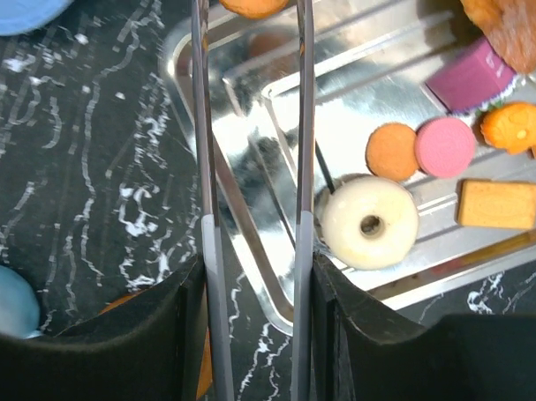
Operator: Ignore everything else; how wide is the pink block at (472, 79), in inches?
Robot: About 1.8 in
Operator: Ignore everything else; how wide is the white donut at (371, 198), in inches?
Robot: About 2.6 in
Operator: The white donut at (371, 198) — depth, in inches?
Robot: About 10.5 in
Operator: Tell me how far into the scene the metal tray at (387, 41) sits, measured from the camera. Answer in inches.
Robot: About 10.8 in
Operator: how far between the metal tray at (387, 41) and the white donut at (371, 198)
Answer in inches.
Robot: About 4.5 in
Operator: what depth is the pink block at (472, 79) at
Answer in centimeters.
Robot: About 24.2 cm
